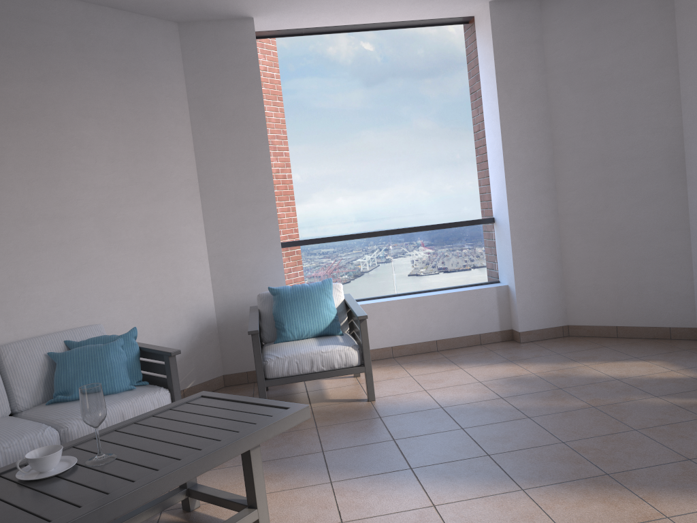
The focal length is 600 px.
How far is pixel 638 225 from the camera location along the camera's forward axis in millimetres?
4851

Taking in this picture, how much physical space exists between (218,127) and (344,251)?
1.50m

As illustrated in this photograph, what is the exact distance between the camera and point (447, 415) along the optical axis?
367cm

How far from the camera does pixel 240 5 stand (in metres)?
4.48

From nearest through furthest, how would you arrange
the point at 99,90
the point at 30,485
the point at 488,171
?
1. the point at 30,485
2. the point at 99,90
3. the point at 488,171

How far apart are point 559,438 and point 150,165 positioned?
3293 millimetres

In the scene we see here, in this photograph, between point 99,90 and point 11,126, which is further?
point 99,90

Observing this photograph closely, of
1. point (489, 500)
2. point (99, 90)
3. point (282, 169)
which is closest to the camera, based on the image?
point (489, 500)

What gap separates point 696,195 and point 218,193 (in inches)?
144

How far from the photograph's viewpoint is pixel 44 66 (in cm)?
385

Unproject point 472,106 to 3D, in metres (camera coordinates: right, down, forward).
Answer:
(1.17, -1.46, 5.68)

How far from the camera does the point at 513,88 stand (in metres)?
5.10

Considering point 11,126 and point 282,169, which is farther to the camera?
point 282,169

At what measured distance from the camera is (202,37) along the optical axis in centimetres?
472

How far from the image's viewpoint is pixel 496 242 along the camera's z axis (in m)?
5.50

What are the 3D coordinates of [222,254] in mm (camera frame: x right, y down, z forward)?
(-1013, -57, 4844)

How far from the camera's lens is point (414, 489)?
9.02ft

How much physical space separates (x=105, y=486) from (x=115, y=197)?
8.63 ft

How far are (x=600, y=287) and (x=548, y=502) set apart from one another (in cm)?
300

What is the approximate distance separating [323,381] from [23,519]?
301 centimetres

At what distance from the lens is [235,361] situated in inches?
193

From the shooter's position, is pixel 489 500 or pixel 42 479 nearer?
pixel 42 479

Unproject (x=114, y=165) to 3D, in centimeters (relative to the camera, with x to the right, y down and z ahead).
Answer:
(-163, -67, 421)
